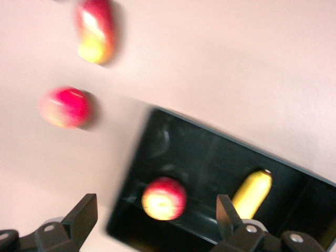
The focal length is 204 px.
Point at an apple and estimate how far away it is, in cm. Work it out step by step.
Position in the image: (164, 198)
Edge pixels: (155, 219), (172, 178)
Span in the image = sqrt((172 - 155)^2 + (219 - 178)^2) = 44 px
Physical span ≈ 7.8 cm
Distance = focal length * physical span / span in the image = 204 * 7.8 / 44 = 36.2 cm
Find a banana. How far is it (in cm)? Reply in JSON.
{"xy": [253, 193], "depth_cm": 35.2}
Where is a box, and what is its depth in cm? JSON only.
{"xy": [210, 157], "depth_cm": 39.3}
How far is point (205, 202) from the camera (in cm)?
41.1
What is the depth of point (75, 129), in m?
0.433
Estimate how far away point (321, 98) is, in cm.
34.7
